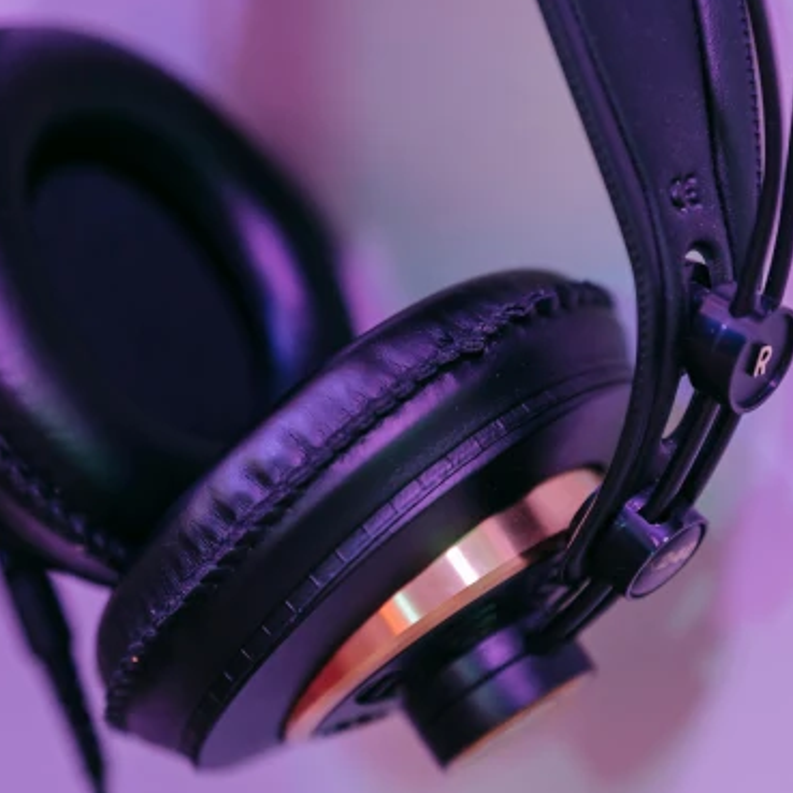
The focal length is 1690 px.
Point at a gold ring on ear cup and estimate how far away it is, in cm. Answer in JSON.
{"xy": [443, 594], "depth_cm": 27.5}
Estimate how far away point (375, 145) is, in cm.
38.0
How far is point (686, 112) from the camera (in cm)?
25.1
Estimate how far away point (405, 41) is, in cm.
36.6
